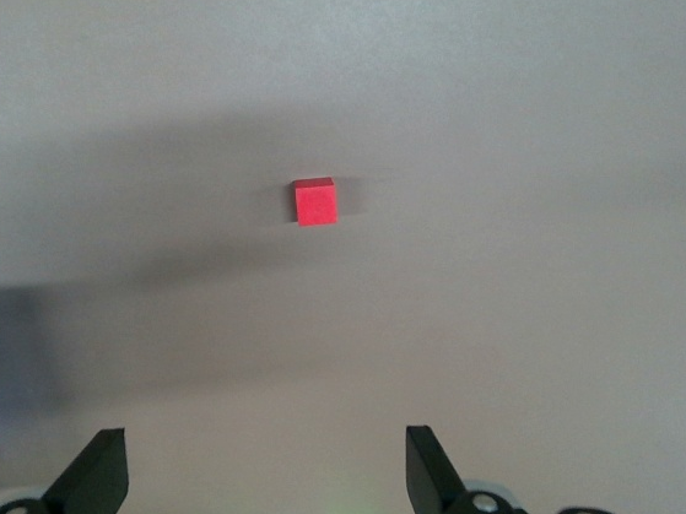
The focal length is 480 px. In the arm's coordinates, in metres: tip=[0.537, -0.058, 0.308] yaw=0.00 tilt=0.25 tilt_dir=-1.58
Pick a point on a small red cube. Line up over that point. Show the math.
Small red cube: at (316, 194)
Spot straight below the gripper: (284, 206)
Gap right in the image ≈ 0.029 m
Gap up in the image ≈ 0.019 m
Image right, in the arm's axes = (cos(yaw), sin(yaw)) = (cos(0.00), sin(0.00)) = (1.000, 0.000)
Image up, in the arm's axes = (-sin(yaw), cos(yaw)) = (0.000, 1.000)
Move = gap right × image right + gap up × image up = 0.029 × (1.000, 0.000) + 0.019 × (0.000, 1.000) = (0.029, 0.019) m
New position = tip + move = (0.537, -0.058) + (0.029, 0.019) = (0.566, -0.039) m
Distance to move = √(0.029² + 0.019²) = 0.035 m
Lined up before moving (within 0.02 m)? 0.035 ≥ 0.02, so no
